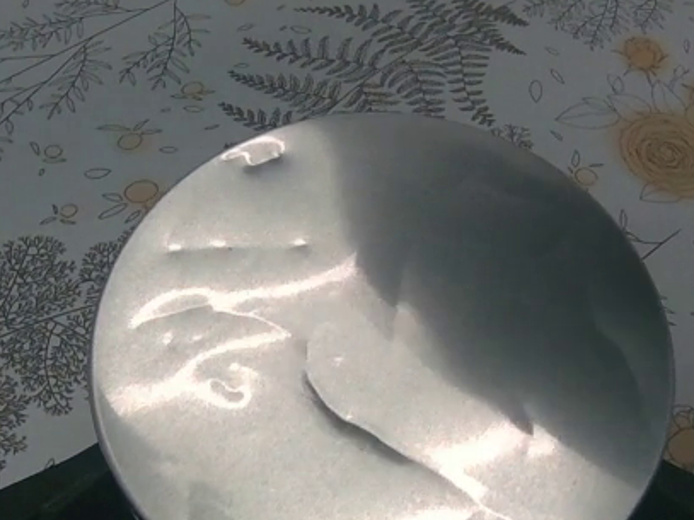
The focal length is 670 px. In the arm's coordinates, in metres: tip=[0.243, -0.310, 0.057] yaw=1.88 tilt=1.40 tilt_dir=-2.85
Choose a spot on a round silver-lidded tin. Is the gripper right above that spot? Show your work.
Round silver-lidded tin: at (381, 352)
Spot straight below the gripper: (374, 426)
Error right in the image ≈ -0.004 m
Error up in the image ≈ -0.013 m (measured in the arm's xy plane; from this camera angle, the point appears above the landing spot)
Image right, in the arm's axes = (cos(yaw), sin(yaw)) = (cos(1.88), sin(1.88)) = (-0.304, 0.953)
Image up, in the arm's axes = (-sin(yaw), cos(yaw)) = (-0.953, -0.304)
Move = error right × image right + error up × image up = -0.004 × (-0.304, 0.953) + (-0.013) × (-0.953, -0.304) = (0.014, 0.000) m
Goal = tip + move = (0.243, -0.310) + (0.014, 0.000) = (0.257, -0.310) m
Length of the move = √(0.014² + 0.000²) = 0.014 m
Lined up (within 0.02 m)? 0.014 < 0.02, so yes
